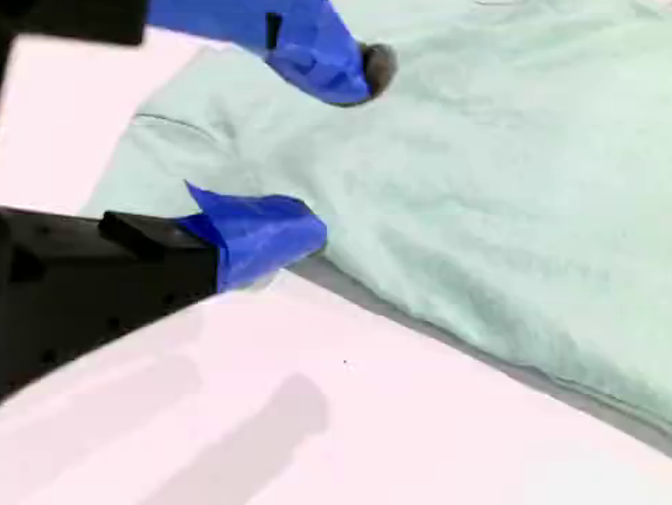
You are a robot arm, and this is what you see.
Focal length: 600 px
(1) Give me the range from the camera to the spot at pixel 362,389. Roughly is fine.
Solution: 14cm
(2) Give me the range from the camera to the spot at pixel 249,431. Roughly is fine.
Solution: 13cm
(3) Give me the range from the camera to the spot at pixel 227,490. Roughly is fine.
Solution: 12cm
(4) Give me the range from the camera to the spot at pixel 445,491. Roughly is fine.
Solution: 12cm
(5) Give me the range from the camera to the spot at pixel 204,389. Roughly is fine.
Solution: 14cm
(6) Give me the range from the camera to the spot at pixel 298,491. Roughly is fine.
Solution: 12cm
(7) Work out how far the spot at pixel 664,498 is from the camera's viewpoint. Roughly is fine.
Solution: 11cm
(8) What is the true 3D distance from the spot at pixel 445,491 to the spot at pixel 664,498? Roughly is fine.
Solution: 4cm
